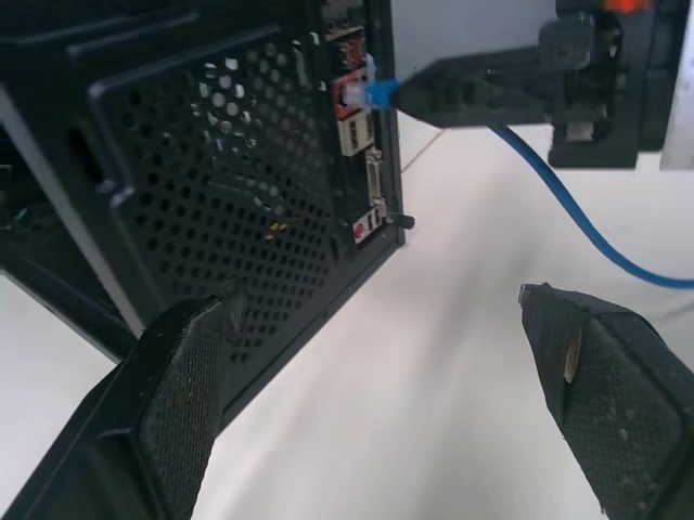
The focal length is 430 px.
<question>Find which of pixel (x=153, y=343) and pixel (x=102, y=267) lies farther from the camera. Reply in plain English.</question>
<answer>Pixel (x=102, y=267) is farther.</answer>
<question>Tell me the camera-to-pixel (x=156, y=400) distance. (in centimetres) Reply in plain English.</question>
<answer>6.1 cm from the camera.</answer>
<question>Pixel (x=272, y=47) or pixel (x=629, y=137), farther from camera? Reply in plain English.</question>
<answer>I think pixel (x=272, y=47).</answer>
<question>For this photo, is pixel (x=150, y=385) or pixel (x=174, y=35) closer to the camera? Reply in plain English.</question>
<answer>Pixel (x=150, y=385) is in front.</answer>
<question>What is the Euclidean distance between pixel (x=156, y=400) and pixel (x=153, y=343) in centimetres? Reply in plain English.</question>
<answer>Somewhere around 1.2 cm.</answer>
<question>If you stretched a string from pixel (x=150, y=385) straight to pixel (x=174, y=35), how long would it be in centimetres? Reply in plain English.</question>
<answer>I get 12.4 cm.</answer>
